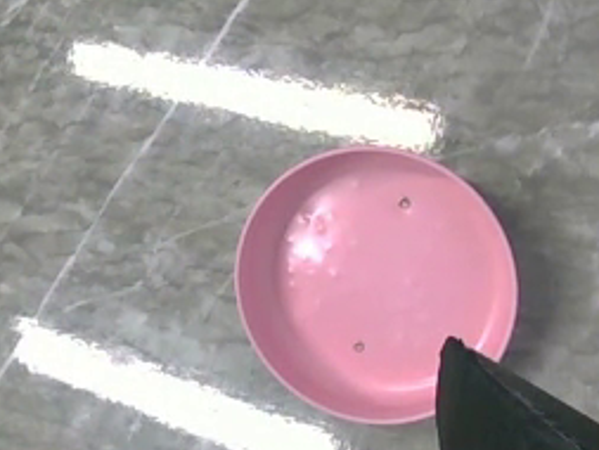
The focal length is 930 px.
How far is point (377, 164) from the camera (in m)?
0.38
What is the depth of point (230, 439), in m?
0.42
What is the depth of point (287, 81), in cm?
41.7
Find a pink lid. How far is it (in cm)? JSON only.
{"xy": [372, 254], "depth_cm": 38.5}
